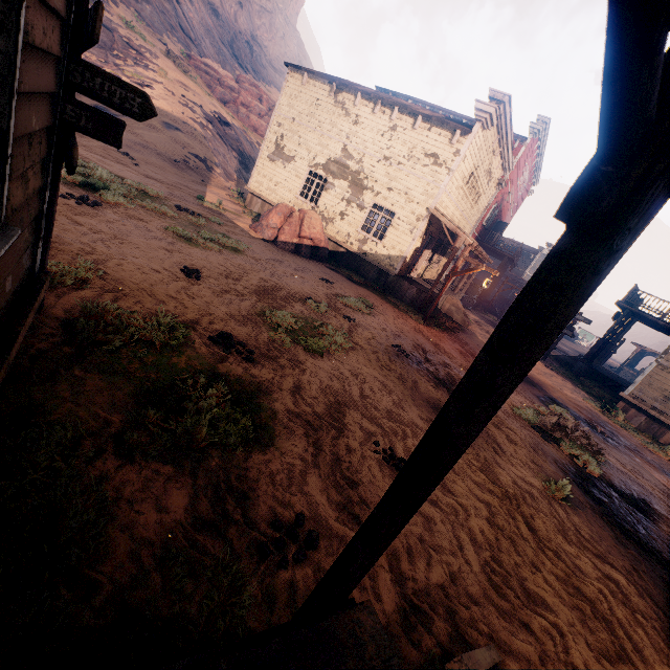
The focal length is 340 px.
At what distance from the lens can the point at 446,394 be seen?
8.05 meters

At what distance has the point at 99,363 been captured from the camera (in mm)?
3684

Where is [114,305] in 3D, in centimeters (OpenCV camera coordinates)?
(-299, -40, 455)

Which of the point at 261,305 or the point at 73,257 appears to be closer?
the point at 73,257

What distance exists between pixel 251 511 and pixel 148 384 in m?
1.84

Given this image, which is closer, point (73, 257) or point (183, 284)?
point (73, 257)

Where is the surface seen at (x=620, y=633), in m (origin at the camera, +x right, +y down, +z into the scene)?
(3.26, 3.41, 3.83)

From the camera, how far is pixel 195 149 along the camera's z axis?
2227 centimetres

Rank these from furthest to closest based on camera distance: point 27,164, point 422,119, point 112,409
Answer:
point 422,119 > point 112,409 > point 27,164

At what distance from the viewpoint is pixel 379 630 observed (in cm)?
173

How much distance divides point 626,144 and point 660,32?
0.75 ft

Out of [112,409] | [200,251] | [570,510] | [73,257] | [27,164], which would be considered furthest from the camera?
[200,251]

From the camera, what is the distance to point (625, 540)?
5.80 m

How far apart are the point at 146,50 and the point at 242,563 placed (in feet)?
126

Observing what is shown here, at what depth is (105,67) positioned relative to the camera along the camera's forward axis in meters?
24.0

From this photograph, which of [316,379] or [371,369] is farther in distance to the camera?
[371,369]

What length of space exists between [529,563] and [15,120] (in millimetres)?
6139

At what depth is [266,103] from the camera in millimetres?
42875

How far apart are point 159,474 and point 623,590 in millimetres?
6157

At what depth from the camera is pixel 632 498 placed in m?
7.53

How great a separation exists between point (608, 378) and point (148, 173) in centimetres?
2596

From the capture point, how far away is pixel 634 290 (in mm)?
19062

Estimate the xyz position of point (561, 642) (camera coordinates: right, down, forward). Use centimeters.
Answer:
(230, 312, 340)
